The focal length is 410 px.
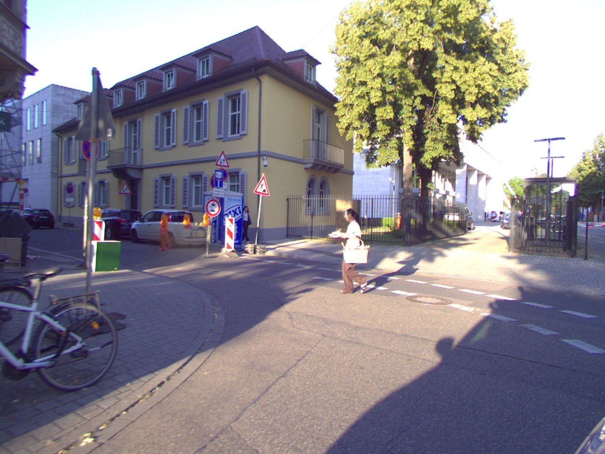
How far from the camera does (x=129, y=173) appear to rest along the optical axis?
25932 millimetres

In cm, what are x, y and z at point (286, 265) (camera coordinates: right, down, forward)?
(-48, 105, 1177)

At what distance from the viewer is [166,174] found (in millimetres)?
24362

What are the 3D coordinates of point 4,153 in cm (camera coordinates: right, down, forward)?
(-1209, -287, 1610)

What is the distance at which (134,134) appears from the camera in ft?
90.9

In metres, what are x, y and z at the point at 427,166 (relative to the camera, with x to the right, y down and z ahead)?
(7.14, -3.35, 23.64)

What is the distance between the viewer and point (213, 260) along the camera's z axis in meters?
12.4

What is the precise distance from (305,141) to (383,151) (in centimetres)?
446

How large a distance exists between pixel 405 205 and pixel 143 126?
17.3 metres

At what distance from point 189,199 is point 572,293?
18769 mm

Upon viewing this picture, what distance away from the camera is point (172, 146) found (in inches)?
940

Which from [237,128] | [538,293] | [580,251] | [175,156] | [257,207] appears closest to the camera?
[538,293]

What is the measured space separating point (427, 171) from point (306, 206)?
8343 mm

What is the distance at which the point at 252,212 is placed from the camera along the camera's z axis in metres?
19.7

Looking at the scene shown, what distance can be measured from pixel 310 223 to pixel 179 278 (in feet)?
46.9

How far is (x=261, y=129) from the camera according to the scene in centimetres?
1909

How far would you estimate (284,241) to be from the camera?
18790 mm

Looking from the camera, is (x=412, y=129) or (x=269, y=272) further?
(x=412, y=129)

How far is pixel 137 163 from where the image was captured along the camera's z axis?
26731mm

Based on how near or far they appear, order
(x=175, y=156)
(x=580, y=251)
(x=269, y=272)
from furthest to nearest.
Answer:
1. (x=175, y=156)
2. (x=580, y=251)
3. (x=269, y=272)

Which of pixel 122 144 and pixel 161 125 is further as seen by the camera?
pixel 122 144

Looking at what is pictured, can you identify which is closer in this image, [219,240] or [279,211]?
[219,240]

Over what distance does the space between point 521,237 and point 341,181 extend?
12.2 meters
